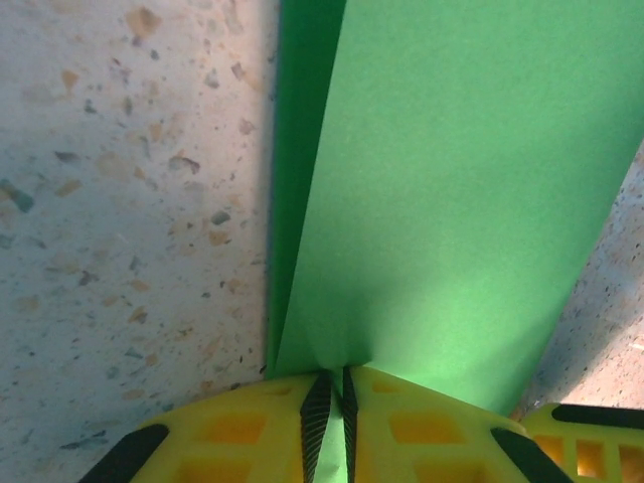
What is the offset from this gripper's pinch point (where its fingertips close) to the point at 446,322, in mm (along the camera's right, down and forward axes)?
(32, -13, 10)

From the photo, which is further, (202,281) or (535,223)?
(535,223)

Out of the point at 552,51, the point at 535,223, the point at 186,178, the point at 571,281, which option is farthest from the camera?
the point at 571,281

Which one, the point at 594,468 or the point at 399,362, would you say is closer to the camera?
the point at 399,362

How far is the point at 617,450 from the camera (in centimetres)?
11.4

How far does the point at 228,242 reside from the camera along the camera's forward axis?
0.07 meters

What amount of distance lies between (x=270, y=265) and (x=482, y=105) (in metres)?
0.06

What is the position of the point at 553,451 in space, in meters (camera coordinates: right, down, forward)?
(0.076, 0.069, 0.127)

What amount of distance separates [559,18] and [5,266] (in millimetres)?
111

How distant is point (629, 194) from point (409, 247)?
100 millimetres

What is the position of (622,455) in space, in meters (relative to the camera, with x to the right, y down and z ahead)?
(0.089, 0.063, 0.115)

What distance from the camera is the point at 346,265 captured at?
0.08 m

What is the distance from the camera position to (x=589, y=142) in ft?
0.35

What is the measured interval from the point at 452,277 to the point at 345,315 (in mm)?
31

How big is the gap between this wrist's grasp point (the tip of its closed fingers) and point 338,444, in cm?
2.0

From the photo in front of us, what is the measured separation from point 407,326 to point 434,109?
0.166 ft

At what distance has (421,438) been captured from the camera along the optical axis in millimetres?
70

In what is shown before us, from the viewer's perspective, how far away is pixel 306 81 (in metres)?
0.06

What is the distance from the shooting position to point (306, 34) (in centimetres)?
6.1

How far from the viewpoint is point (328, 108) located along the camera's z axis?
67 millimetres

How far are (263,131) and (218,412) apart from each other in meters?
0.05

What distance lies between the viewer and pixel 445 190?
86 millimetres

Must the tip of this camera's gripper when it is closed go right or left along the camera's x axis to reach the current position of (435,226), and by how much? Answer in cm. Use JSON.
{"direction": "right", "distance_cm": 2.4}

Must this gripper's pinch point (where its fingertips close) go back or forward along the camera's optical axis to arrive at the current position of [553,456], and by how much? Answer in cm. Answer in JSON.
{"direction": "forward", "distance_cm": 3.4}

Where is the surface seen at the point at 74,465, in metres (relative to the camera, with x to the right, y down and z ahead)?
(-0.043, 0.039, 0.068)

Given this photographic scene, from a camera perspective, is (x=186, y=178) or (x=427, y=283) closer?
(x=186, y=178)

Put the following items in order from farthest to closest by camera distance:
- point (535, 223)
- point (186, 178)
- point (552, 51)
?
1. point (535, 223)
2. point (552, 51)
3. point (186, 178)
